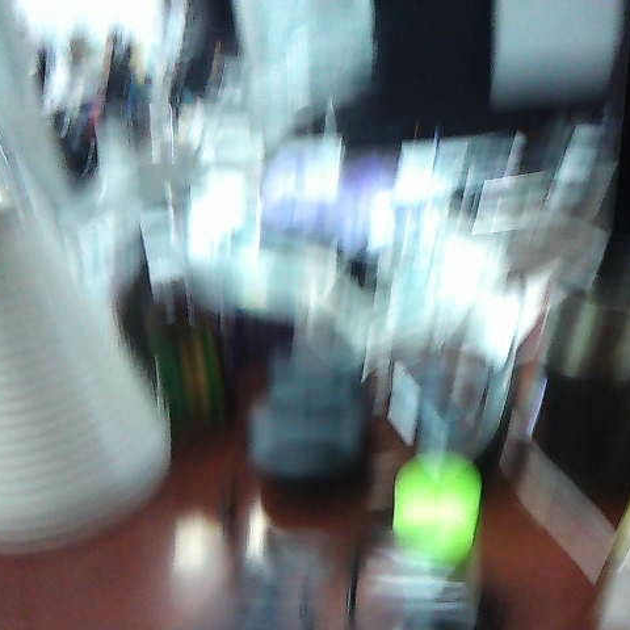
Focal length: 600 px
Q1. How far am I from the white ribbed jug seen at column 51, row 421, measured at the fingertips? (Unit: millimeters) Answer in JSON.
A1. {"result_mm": 437}

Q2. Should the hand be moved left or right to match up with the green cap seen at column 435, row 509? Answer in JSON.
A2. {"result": "right"}

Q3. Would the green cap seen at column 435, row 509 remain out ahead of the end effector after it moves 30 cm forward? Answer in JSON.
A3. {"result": false}

